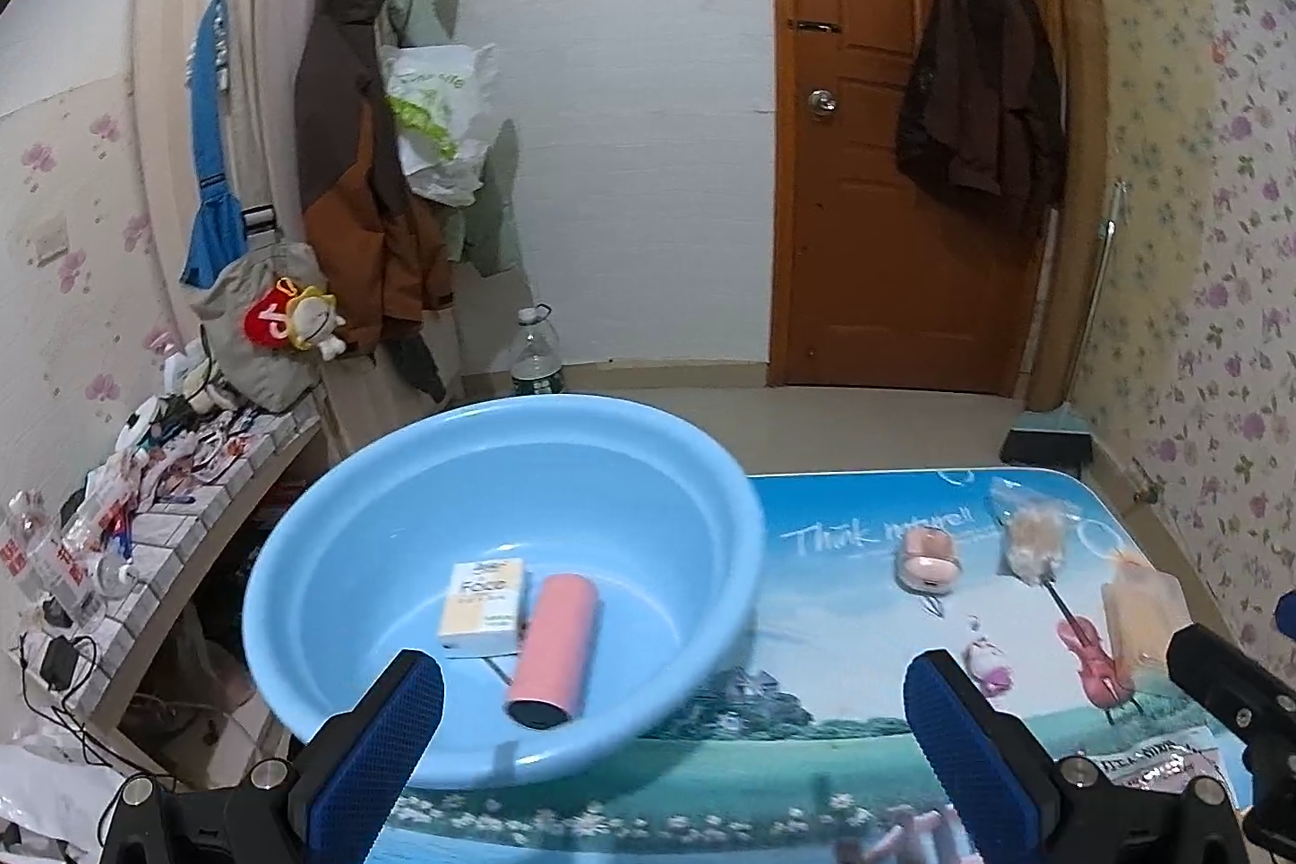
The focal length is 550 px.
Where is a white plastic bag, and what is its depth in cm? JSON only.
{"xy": [442, 88], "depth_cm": 80.9}
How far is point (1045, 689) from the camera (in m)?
0.26
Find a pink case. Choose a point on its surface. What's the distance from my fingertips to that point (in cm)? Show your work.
Where the fingertips would meet: pixel (671, 638), depth ≈ 13.1 cm
Pink case: pixel (546, 690), depth ≈ 24.8 cm
Forward = object depth − fingertip depth = 24.8 − 13.1 = 11.7 cm
Right of the fingertips ≈ -6.0 cm
Down from the fingertips ≈ 5.9 cm
Straight-line distance = √(forward² + right² + down²) = √(11.7² + (-6.0)² + 5.9²) = 14.4 cm
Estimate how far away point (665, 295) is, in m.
1.59
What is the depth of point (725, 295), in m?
1.59
